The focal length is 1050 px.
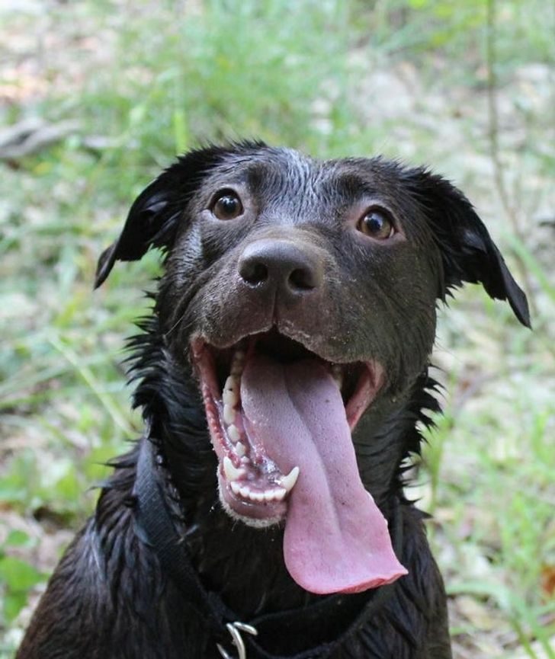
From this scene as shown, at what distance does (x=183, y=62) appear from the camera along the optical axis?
230 inches

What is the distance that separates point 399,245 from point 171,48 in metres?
3.79

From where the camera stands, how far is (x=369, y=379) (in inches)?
95.3

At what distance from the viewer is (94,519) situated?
8.71 ft

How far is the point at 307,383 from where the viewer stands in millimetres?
2322

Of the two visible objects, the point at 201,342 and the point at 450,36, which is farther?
the point at 450,36

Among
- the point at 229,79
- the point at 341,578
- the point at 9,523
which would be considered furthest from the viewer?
the point at 229,79

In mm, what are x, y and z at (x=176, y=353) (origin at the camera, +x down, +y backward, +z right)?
(56, -2486, -239)

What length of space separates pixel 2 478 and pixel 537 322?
8.59ft

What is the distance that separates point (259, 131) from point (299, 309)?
3792 millimetres

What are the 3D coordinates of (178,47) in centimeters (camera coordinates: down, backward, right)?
(-159, -590, -56)

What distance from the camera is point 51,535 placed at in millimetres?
3793

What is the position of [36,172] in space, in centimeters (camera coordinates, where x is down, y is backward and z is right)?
(-86, -572, -131)

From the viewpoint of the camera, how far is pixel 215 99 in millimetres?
5801

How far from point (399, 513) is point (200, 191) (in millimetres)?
954

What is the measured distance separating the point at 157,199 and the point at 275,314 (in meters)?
0.80

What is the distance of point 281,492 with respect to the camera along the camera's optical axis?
7.00 feet

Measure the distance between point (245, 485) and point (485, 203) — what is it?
4.60 meters

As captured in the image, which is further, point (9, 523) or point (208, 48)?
point (208, 48)

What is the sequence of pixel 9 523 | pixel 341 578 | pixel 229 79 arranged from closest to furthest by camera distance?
pixel 341 578 < pixel 9 523 < pixel 229 79

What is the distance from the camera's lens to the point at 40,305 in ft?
16.4

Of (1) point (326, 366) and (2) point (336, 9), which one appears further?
(2) point (336, 9)

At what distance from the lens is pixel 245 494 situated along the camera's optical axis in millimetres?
2105
